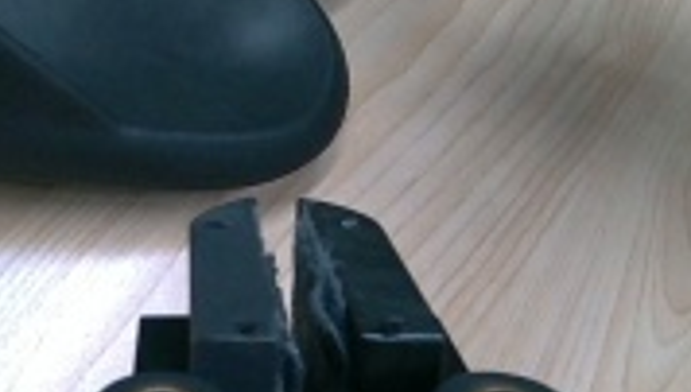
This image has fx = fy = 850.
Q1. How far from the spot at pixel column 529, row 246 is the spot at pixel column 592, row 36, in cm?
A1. Approx. 11.3 cm.

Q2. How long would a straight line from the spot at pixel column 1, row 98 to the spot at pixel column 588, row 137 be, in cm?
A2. Approx. 20.2 cm.

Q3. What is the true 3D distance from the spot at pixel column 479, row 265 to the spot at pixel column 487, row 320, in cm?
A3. Approx. 1.8 cm.

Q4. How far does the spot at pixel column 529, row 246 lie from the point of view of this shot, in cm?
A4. Approx. 26.6 cm.

